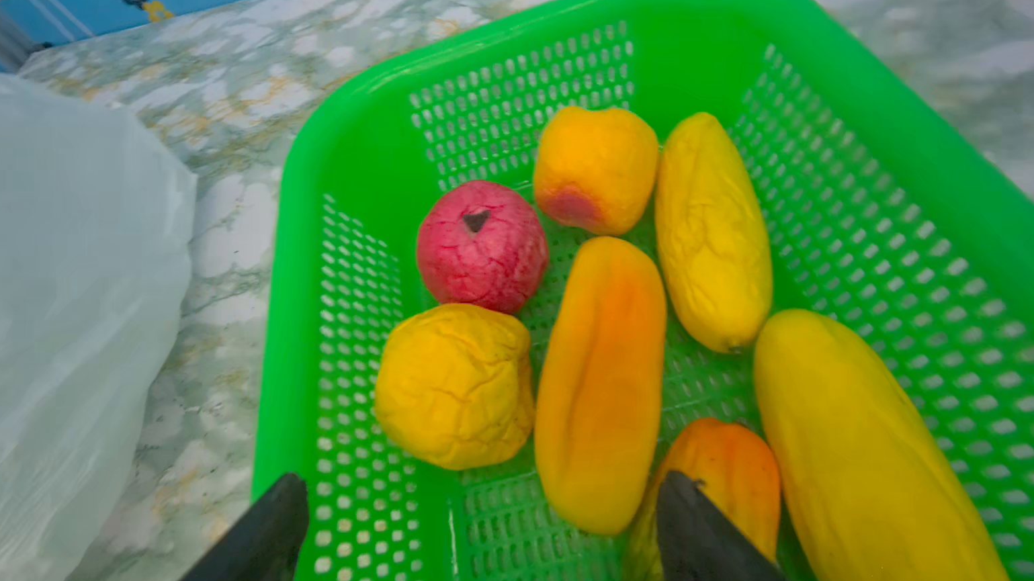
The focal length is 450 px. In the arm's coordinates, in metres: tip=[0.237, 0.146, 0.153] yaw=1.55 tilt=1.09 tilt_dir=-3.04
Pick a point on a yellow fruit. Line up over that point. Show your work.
Yellow fruit: at (901, 554)
Spot straight below the gripper: (544, 533)
Error right in the picture ~ 0.115 m
Error up in the picture ~ -0.011 m
Picture right, in the arm's axes = (cos(yaw), sin(yaw)) = (cos(1.55), sin(1.55)) = (0.021, 1.000)
Picture up, in the arm's axes = (-sin(yaw), cos(yaw)) = (-1.000, 0.021)
Move = error right * picture right + error up * picture up = 0.115 * (0.021, 1.000) + (-0.011) * (-1.000, 0.021) = (0.013, 0.115) m
Target = tip + move = (0.237, 0.146) + (0.013, 0.115) = (0.250, 0.261) m
Distance to move = sqrt(0.013**2 + 0.115**2) = 0.116 m
Lined up already (within 0.02 m)? 0.116 >= 0.02, so no
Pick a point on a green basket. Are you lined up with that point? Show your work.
Green basket: at (440, 562)
Spot straight below the gripper: (544, 533)
Error right in the picture ~ -0.047 m
Error up in the picture ~ -0.010 m
Picture right, in the arm's axes = (cos(yaw), sin(yaw)) = (cos(1.55), sin(1.55)) = (0.021, 1.000)
Picture up, in the arm's axes = (-sin(yaw), cos(yaw)) = (-1.000, 0.021)
Move = error right * picture right + error up * picture up = -0.047 * (0.021, 1.000) + (-0.010) * (-1.000, 0.021) = (0.009, -0.047) m
Target = tip + move = (0.237, 0.146) + (0.009, -0.047) = (0.246, 0.099) m
Distance to move = sqrt(0.009**2 + (-0.047)**2) = 0.048 m
Lined up (within 0.02 m)? 0.048 >= 0.02, so no
